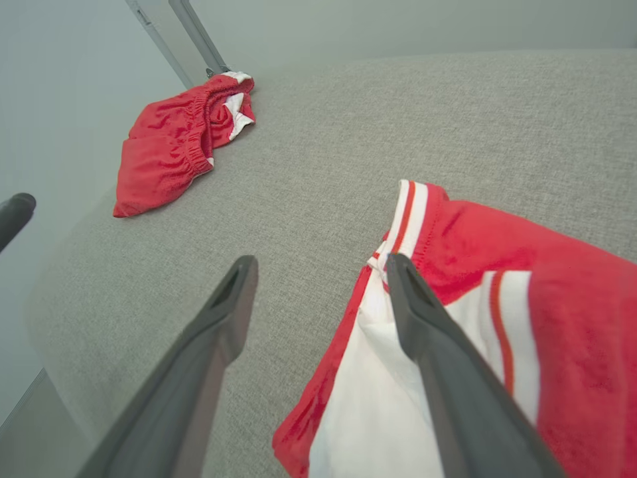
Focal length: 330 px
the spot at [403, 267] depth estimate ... 10 cm
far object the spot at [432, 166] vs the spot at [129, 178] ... the spot at [129, 178]
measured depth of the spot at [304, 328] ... 20 cm
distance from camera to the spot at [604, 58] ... 24 cm
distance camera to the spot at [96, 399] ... 24 cm
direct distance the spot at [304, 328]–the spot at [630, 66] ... 29 cm
